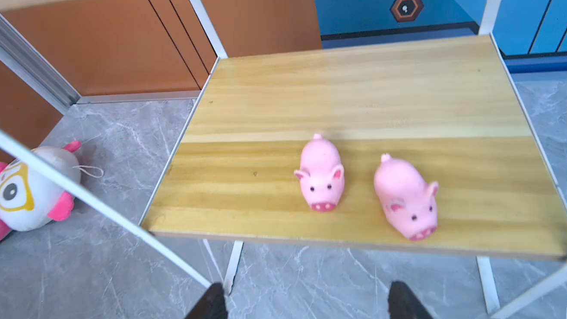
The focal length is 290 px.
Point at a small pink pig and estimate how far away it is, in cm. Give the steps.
Location: (321, 171)
Edge pixels: (308, 143), (334, 208)
Size in the image = √((334 − 308)² + (208 − 143)²) = 70 px
Actual size ≈ 4.6 cm
Distance from the camera = focal length × actual size / size in the image = 290 × 4.6 / 70 = 19.1 cm
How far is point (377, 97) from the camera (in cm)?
25.8
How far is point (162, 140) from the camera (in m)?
0.521
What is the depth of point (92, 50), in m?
0.582
